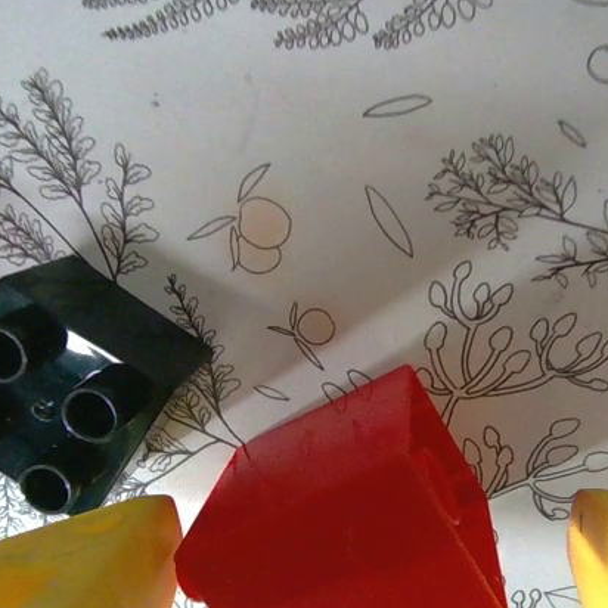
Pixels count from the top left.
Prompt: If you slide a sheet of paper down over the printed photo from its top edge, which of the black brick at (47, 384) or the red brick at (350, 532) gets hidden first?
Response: the black brick

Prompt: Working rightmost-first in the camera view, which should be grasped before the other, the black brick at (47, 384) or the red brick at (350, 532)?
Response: the red brick

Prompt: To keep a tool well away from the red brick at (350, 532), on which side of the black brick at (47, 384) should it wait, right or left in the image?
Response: left

